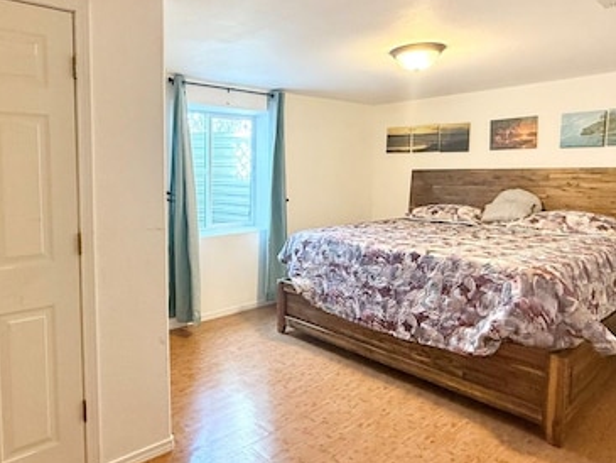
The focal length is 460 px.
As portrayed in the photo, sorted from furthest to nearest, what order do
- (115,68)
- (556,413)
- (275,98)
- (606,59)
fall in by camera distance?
1. (275,98)
2. (606,59)
3. (556,413)
4. (115,68)

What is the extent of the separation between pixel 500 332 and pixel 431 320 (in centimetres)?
41

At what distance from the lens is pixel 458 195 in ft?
16.1

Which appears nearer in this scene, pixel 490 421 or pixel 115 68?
pixel 115 68

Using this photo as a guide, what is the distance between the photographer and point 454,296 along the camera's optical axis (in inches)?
113

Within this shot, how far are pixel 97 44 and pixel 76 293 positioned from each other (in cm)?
104

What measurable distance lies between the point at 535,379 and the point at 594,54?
2.25 metres

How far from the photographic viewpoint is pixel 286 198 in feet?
14.8

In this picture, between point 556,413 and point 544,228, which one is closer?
point 556,413

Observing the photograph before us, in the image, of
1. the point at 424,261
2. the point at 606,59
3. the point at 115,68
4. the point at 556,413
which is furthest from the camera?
the point at 606,59

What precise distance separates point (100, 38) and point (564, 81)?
13.0ft

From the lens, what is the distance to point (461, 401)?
297 centimetres

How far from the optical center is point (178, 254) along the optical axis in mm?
3650

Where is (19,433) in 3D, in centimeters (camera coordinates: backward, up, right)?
(-169, -80, -115)

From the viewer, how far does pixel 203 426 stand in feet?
8.02

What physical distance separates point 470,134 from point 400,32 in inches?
97.2

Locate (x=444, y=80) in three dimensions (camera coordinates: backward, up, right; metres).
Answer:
(-4.13, 1.32, 1.13)

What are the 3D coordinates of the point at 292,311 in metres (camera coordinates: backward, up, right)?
(-3.81, -0.64, -0.16)

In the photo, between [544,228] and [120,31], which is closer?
[120,31]

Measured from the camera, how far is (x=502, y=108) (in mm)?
4648

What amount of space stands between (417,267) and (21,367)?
7.51ft

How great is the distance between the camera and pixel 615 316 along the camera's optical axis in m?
3.46

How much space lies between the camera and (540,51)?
3237mm
